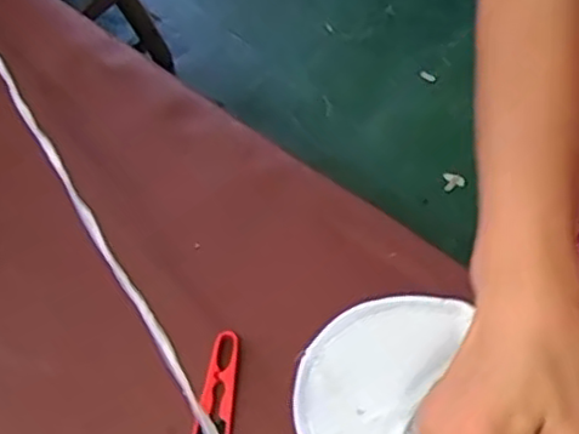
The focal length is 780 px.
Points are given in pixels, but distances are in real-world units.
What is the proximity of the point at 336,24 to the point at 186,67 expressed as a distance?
1.191ft

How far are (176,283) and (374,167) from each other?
1.031 meters

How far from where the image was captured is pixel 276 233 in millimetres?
641

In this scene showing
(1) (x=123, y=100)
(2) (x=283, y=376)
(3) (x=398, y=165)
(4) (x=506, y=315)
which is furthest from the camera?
(3) (x=398, y=165)

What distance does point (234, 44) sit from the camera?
1.751 m

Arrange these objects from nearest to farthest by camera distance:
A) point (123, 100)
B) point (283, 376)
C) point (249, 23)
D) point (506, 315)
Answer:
point (506, 315)
point (283, 376)
point (123, 100)
point (249, 23)

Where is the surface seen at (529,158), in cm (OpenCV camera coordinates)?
(11.3, -2.7, 36.9)

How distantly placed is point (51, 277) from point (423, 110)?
3.776 feet

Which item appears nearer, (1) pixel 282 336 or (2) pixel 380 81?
(1) pixel 282 336

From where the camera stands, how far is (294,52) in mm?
1762

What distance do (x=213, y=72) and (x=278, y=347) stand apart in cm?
121.5

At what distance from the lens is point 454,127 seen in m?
1.612

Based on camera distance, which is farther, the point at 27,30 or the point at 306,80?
the point at 306,80

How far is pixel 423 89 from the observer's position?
1.689 meters

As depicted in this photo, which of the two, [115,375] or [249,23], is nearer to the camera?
[115,375]

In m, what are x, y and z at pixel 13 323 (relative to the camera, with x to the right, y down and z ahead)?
(-0.219, 0.084, 0.614)

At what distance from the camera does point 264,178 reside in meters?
0.661

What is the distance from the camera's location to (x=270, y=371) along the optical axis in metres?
0.590

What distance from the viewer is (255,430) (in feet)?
1.860

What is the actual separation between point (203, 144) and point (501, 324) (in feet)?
1.246

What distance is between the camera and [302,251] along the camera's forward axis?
63.6cm

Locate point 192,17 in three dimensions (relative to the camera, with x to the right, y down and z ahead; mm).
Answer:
(-220, -452, 1786)

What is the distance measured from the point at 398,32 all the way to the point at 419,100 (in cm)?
20.2
